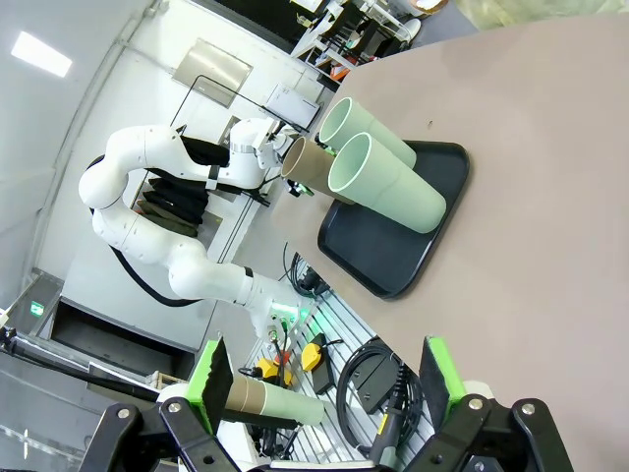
In the image, to move the black tray at (376,250) to the tan cup at (307,164), is the direction down or up?
(a) down
(b) up
-> (b)
The tan cup at (307,164) stays put; to reach it, must the mint cup at (366,174) move farther from the camera or closer to it?
(a) closer
(b) farther
-> (b)
Does the mint cup at (366,174) span less than 17 centimetres in width?
(a) No
(b) Yes
-> (b)
